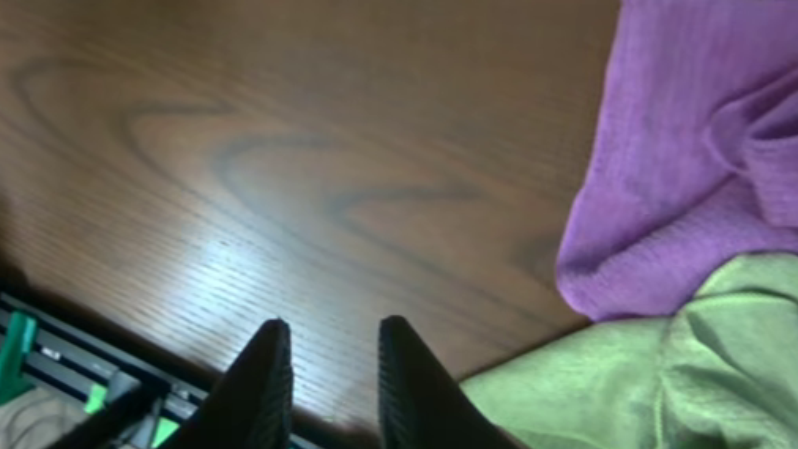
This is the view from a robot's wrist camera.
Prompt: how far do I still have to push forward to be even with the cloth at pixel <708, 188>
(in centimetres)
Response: 21.4

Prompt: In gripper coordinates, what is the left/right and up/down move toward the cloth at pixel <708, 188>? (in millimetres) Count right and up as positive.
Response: 237, -72

